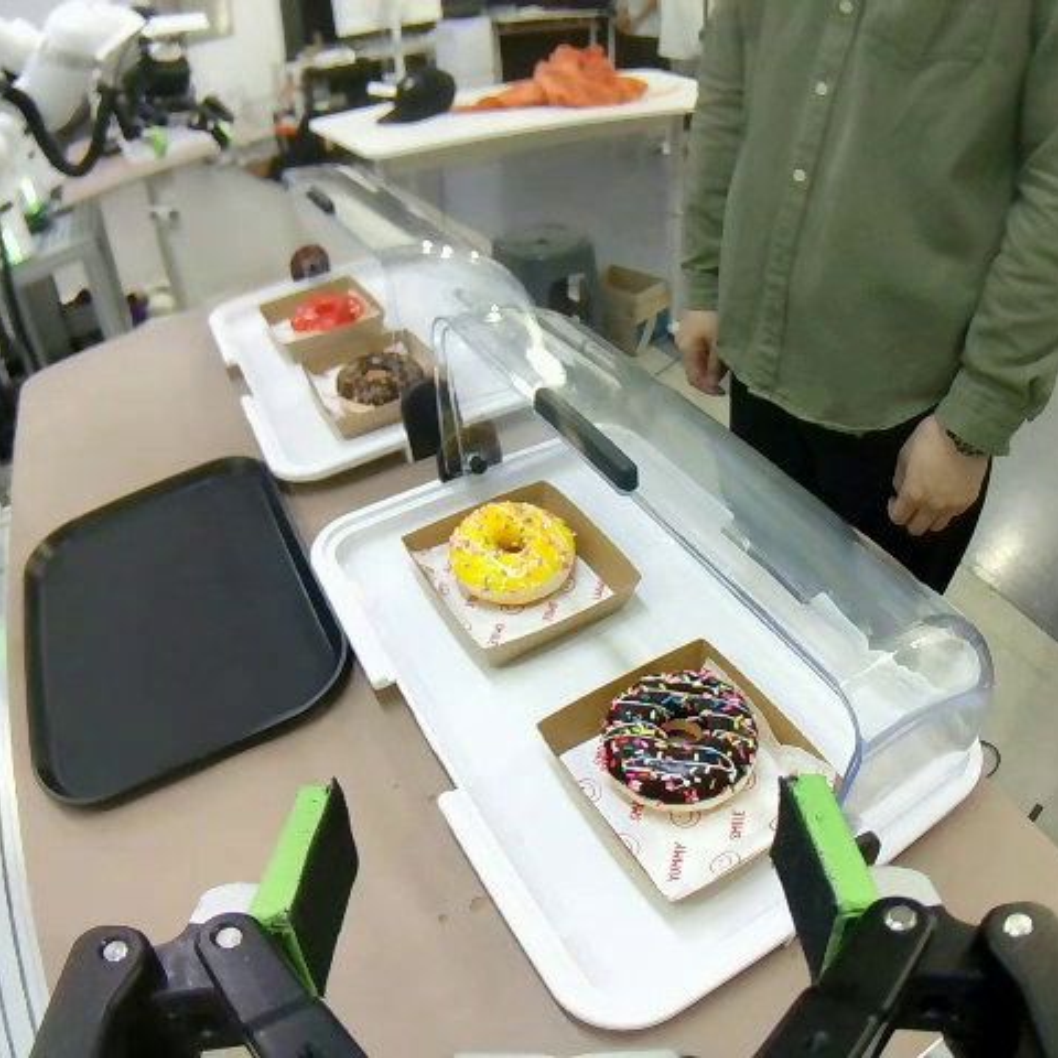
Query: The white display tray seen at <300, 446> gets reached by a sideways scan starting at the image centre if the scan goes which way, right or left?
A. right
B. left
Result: B
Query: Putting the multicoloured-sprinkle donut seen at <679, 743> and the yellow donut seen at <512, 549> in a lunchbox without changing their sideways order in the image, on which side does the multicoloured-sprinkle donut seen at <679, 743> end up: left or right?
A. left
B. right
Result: B
